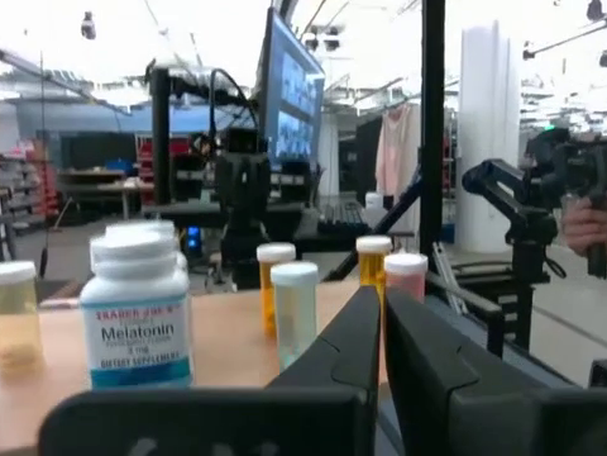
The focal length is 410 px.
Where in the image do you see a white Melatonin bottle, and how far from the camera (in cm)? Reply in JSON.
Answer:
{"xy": [138, 310], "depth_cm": 23.4}

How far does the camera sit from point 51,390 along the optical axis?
270 mm

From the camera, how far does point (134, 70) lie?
450.6cm

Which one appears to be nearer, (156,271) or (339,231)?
(156,271)

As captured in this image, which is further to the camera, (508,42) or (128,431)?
(508,42)

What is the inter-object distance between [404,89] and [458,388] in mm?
4916

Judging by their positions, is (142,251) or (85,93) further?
(85,93)

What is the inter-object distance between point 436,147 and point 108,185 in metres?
4.356

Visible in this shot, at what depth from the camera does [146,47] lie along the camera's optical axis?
4.427 meters

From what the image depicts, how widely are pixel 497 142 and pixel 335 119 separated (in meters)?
1.816

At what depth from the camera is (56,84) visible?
4.400 m

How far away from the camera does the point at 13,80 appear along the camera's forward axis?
4.314 m

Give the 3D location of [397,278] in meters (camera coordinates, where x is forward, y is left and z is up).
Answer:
(0.286, -0.067, -0.036)

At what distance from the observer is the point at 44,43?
14.101 feet

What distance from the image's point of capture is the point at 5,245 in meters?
3.647

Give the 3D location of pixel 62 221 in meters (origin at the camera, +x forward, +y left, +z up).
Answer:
(4.378, 2.425, 0.069)

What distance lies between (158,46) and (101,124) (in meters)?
1.018

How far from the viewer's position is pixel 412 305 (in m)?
0.088
